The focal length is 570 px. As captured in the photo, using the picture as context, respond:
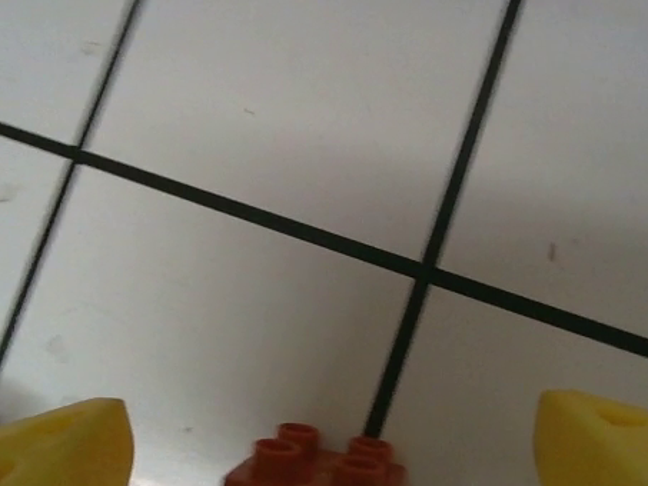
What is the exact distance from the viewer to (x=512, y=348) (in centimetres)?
12.5

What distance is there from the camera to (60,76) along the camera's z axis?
0.520 feet

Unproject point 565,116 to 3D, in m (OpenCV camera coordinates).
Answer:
(0.055, -0.029, 0.128)

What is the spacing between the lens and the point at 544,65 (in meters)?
0.130

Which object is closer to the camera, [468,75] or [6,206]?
[468,75]

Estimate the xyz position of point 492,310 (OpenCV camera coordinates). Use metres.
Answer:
(0.038, 0.015, 0.127)

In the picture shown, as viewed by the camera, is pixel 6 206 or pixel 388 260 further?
pixel 6 206

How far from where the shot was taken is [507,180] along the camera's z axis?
5.08 inches

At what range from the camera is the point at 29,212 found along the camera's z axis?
0.510 ft

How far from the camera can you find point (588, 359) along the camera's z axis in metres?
0.122

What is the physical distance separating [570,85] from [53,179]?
0.136 m

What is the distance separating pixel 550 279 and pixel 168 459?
100 millimetres

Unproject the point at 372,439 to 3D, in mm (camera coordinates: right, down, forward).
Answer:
(11, 44, 129)

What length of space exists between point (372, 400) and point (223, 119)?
79 mm

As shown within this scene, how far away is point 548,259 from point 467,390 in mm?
34

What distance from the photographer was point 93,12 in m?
0.158

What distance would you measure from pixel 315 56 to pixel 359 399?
0.278 ft

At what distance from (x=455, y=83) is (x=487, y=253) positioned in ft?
0.135

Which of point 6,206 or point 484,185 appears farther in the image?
point 6,206

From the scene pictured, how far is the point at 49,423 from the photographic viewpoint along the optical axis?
81 millimetres

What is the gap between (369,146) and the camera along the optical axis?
137 millimetres
